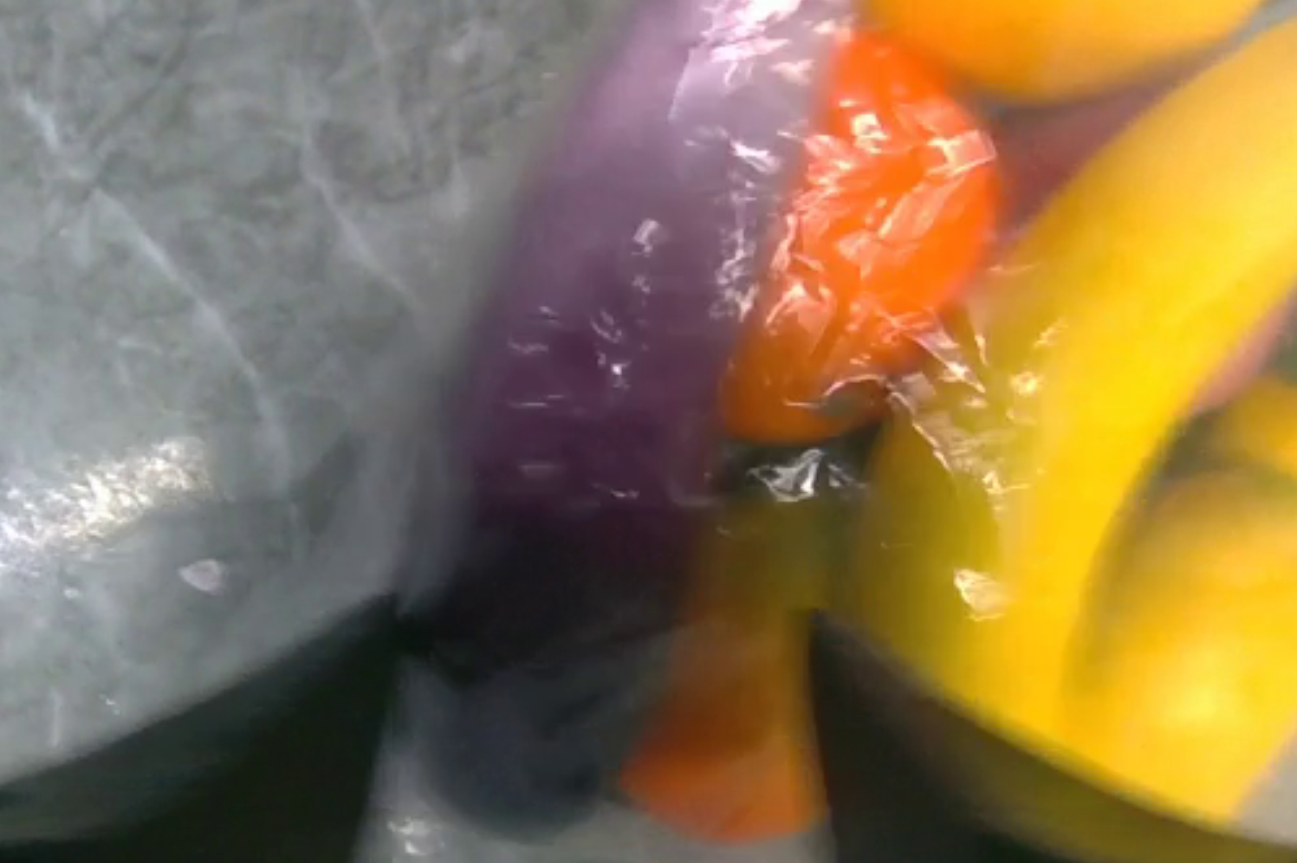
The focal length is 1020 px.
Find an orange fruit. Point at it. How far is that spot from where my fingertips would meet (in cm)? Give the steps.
Where the fingertips would meet: pixel (598, 626), depth ~ 14.9 cm
Orange fruit: pixel (887, 227), depth ~ 14.5 cm
Ahead = object depth - fingertip depth = 14.5 - 14.9 = -0.4 cm
Right of the fingertips ~ 4.1 cm
Down from the fingertips ~ -5.7 cm
Distance = sqrt(ahead**2 + right**2 + down**2) = sqrt((-0.4)**2 + 4.1**2 + (-5.7)**2) = 7.0 cm
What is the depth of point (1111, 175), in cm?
14.9
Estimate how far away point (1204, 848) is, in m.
0.07
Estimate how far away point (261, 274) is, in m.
0.20
